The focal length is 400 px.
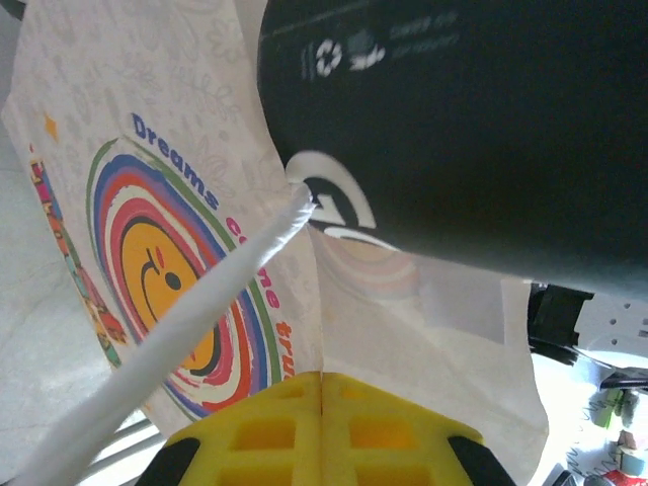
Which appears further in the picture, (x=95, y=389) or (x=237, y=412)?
(x=95, y=389)

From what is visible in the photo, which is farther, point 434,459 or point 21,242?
point 21,242

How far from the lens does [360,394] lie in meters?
0.08

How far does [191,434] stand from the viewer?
2.53 inches

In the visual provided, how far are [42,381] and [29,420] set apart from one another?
31 mm

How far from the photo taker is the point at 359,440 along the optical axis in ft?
0.23

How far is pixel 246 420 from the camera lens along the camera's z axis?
7.0 cm

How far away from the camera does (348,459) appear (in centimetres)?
5.8

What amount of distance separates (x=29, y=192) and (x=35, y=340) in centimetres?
11.1

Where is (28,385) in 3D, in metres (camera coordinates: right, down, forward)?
(-0.219, 0.107, 0.298)

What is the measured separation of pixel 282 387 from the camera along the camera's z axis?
8.2 centimetres

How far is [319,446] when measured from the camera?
6.1 centimetres

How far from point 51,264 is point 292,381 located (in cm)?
28.8

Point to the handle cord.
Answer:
(183,334)

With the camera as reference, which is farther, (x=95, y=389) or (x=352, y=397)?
(x=95, y=389)

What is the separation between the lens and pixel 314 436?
0.06 metres

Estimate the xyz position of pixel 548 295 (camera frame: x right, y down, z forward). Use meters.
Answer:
(0.249, 0.055, 0.427)
